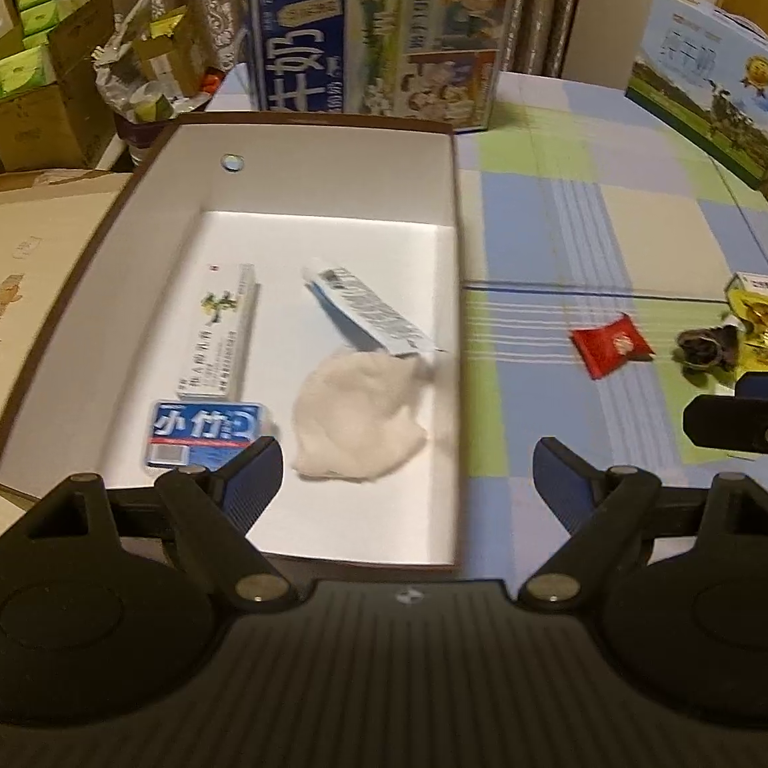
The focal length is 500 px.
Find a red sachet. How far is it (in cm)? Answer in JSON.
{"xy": [610, 344], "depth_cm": 38.8}
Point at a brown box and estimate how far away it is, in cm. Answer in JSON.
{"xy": [87, 274], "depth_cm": 27.7}
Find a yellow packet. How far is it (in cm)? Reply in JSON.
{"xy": [763, 328], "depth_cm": 39.2}
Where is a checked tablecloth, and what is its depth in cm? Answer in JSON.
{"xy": [588, 221], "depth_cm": 50.5}
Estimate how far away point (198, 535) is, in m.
0.07
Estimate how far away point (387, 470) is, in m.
0.32
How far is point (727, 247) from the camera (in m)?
0.51
